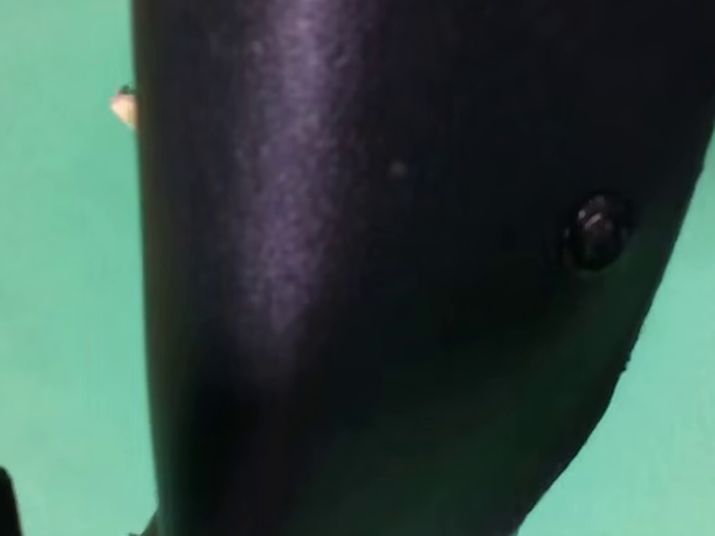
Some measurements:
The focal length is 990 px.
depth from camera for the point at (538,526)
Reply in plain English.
Looking through the camera, the point at (538,526) is about 25 centimetres away.
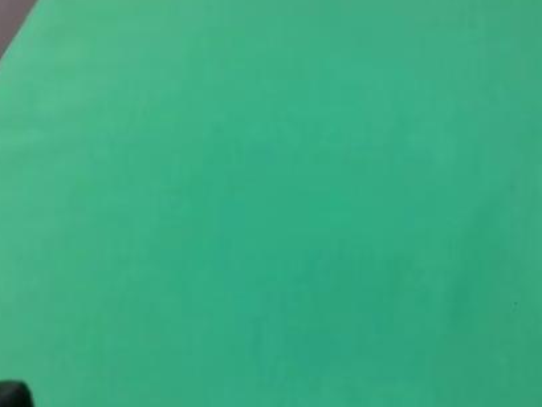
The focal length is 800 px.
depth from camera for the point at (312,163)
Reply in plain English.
Looking through the camera, the point at (312,163) is about 42 centimetres away.
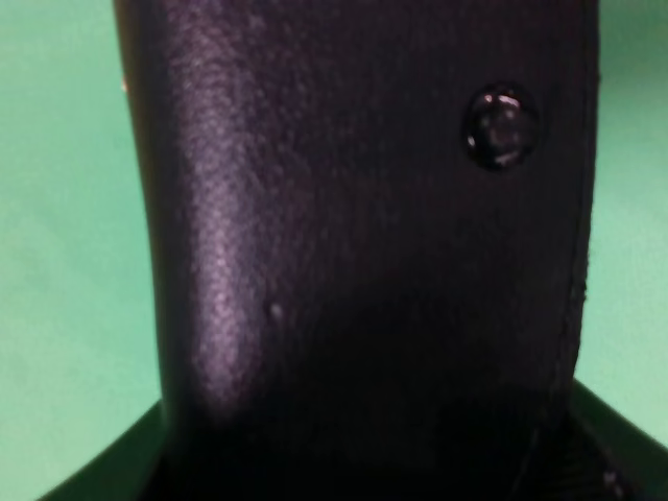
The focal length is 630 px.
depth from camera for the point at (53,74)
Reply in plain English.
Looking through the camera, the point at (53,74) is about 25 centimetres away.
